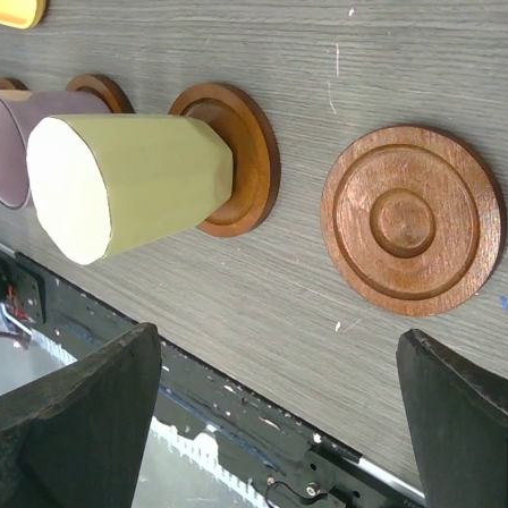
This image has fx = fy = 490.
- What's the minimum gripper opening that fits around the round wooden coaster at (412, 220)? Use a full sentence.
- The real width of the round wooden coaster at (412, 220) is roughly 10.7 cm.
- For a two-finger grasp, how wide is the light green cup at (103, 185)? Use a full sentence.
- For the light green cup at (103, 185), the width is 7.8 cm.
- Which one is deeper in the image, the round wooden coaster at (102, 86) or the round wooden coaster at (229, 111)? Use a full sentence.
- Depth comparison of the round wooden coaster at (229, 111) and the round wooden coaster at (102, 86): the farther is the round wooden coaster at (102, 86).
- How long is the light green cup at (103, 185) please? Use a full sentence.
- A ruler laid along the light green cup at (103, 185) would read about 12.4 cm.
